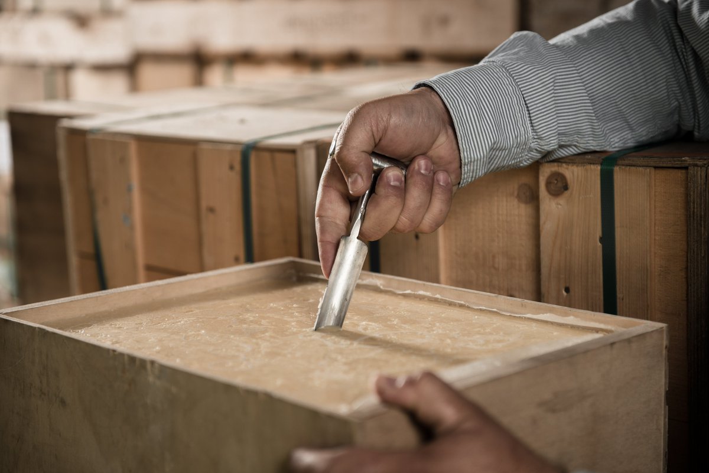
1. Give the 3D distance separating the light wood plank located at (117, 209) and the metal cheese iron located at (350, 256). (in metres)
0.58
